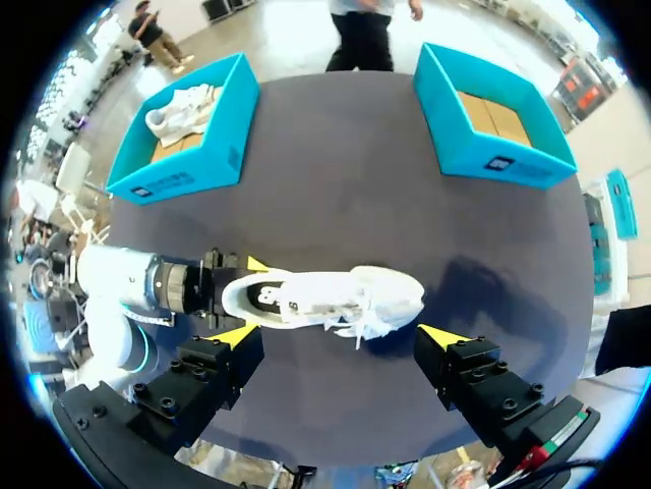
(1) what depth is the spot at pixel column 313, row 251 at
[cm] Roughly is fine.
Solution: approx. 36 cm
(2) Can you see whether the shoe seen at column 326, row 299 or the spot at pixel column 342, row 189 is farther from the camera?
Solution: the spot at pixel column 342, row 189
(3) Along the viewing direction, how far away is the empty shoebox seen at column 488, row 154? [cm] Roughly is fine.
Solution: approx. 28 cm
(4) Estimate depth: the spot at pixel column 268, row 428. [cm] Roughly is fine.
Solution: approx. 32 cm
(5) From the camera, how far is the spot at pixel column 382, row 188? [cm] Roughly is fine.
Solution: approx. 37 cm
